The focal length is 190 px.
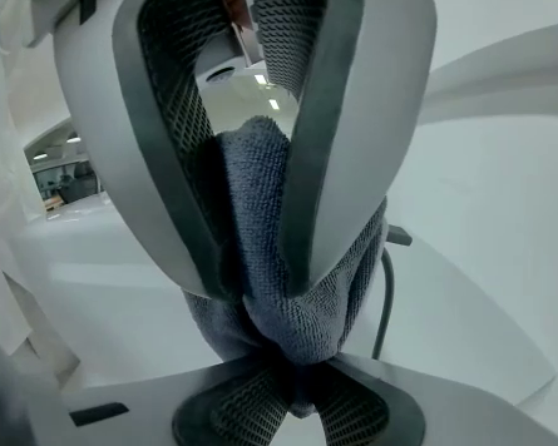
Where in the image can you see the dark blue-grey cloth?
(277, 272)

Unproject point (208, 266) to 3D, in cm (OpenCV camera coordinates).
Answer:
(-2.7, 1.6, 7.1)

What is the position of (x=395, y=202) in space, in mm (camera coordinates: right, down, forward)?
(707, -149, 1044)

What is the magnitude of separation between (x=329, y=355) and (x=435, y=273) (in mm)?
688

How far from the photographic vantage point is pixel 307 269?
69 millimetres

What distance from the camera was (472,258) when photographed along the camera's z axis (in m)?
0.435

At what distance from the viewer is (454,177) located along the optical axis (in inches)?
22.40

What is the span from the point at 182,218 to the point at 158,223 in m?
0.010

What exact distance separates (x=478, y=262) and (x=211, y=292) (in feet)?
2.448

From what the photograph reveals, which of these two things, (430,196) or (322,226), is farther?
(430,196)

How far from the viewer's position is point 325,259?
0.069 m

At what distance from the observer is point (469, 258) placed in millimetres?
447

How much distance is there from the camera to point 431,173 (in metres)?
0.717

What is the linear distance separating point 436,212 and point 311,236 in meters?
0.894

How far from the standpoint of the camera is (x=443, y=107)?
0.627 m

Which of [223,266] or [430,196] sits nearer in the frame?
[223,266]

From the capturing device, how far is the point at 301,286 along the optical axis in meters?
0.073

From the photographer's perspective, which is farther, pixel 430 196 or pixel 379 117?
pixel 430 196
